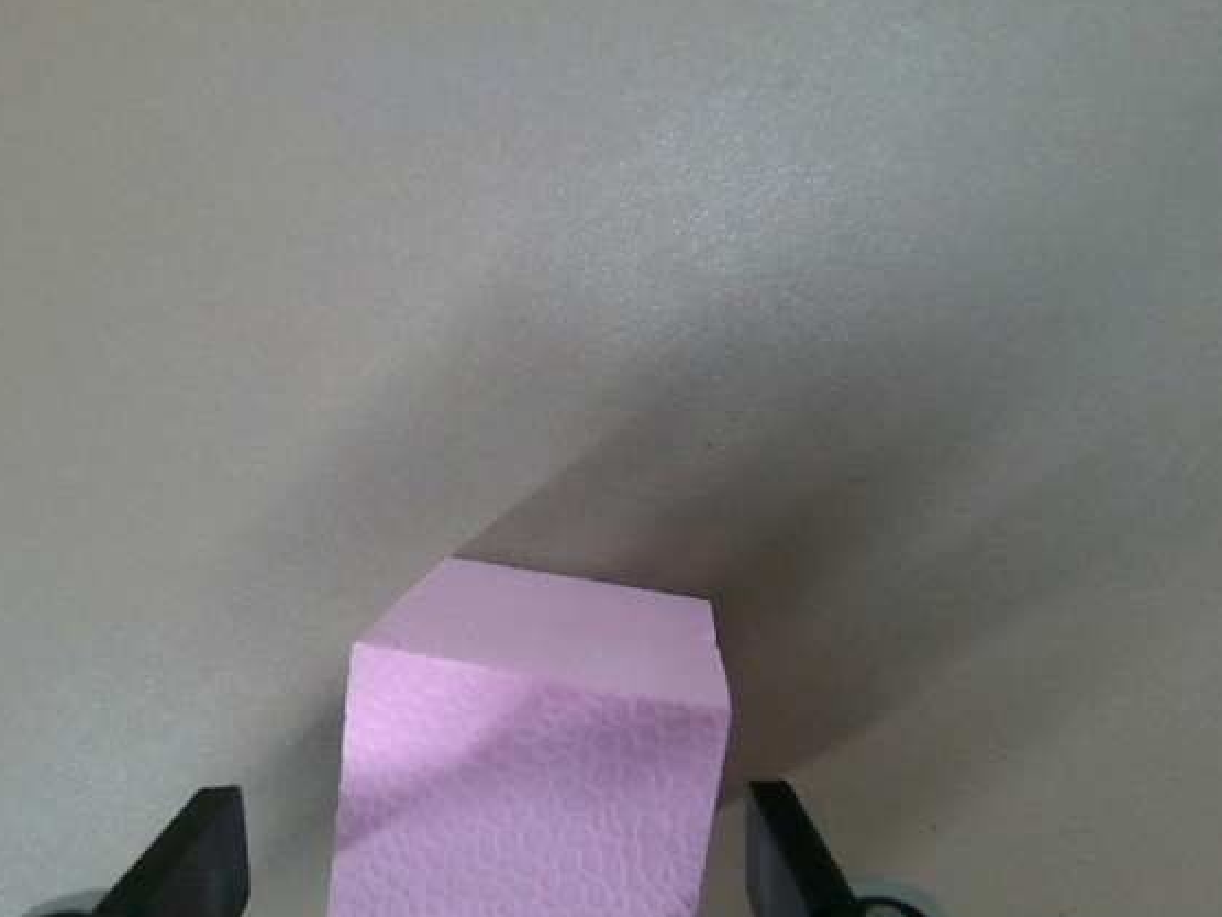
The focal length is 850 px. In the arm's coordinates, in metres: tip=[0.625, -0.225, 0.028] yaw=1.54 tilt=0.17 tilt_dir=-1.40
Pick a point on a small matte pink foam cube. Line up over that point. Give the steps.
Small matte pink foam cube: at (537, 717)
Where the gripper would land: (499, 794)
Offset right in the image ~ 0.012 m
Offset up in the image ~ 0.026 m
Image right, in the arm's axes = (cos(yaw), sin(yaw)) = (cos(1.54), sin(1.54)) = (0.031, 1.000)
Image up, in the arm's axes = (-sin(yaw), cos(yaw)) = (-1.000, 0.031)
Move = offset right * image right + offset up * image up = 0.012 * (0.031, 1.000) + 0.026 * (-1.000, 0.031) = (-0.026, 0.013) m
Target = tip + move = (0.625, -0.225) + (-0.026, 0.013) = (0.599, -0.212) m
Distance to move = sqrt((-0.026)**2 + 0.013**2) = 0.029 m
Lined up already (within 0.02 m)? 0.029 >= 0.02, so no
